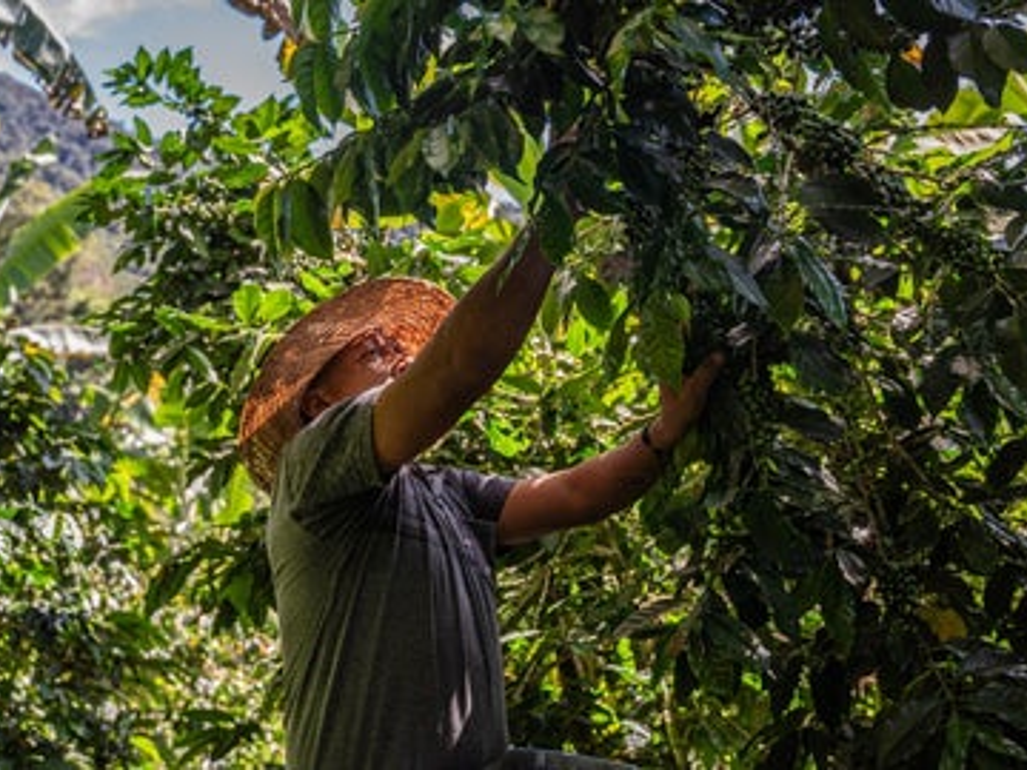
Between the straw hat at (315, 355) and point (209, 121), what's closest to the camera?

straw hat at (315, 355)

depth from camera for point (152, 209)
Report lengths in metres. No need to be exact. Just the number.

3.8

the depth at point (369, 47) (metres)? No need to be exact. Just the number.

2.1

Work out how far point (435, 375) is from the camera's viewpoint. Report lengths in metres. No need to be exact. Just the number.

2.3

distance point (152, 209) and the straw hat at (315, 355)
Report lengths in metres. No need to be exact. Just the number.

1.1

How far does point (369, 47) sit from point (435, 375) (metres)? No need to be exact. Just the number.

0.4

